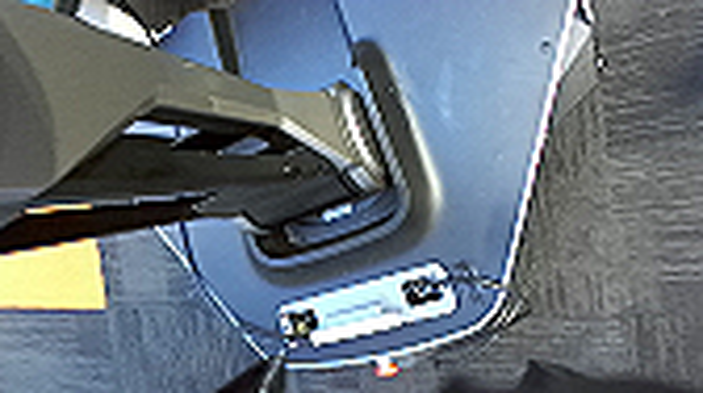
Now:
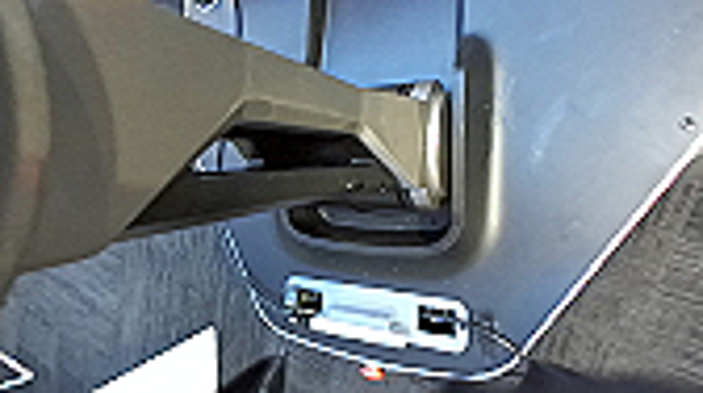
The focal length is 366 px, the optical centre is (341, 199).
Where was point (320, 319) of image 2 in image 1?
[319, 332]
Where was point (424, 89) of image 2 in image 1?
[331, 89]
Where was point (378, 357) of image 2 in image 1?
[385, 348]
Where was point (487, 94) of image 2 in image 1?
[388, 80]
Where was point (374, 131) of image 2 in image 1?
[294, 122]
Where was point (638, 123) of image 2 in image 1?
[510, 59]
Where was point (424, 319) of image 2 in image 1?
[410, 294]
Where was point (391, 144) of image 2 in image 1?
[313, 129]
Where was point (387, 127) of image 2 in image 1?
[305, 116]
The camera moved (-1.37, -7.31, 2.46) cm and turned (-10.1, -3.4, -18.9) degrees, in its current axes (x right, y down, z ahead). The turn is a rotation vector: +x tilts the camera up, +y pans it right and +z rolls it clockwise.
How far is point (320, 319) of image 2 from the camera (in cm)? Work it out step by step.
In image 1: (319, 332)
Lens distortion: small
Without the rotation = (319, 332) rotated by (10.1, 3.4, 18.9) degrees = (311, 253)
Disparity in y = 253 - 319 = -66 px
Pixels from centre = 253 - 199 = 54 px
Depth = (focal length * move down - pixels from centre * move ahead) / disparity = (366 * (-7.31) - 54 * 2.46) / (-66) = (-2675.46 - 132.84) / (-66) = -2808.3 / (-66) = 42.6 cm
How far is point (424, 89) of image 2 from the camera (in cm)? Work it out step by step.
In image 1: (331, 89)
Lens distortion: small
Without the rotation = (331, 89) rotated by (10.1, 3.4, 18.9) degrees = (402, 21)
Disparity in y = 21 - 89 = -68 px
Pixels from centre = 21 - 199 = -178 px
Depth = (focal length * move down - pixels from centre * move ahead) / disparity = (366 * (-7.31) - (-178) * 2.46) / (-68) = (-2675.46 - (-437.88)) / (-68) = -2237.58 / (-68) = 32.9 cm
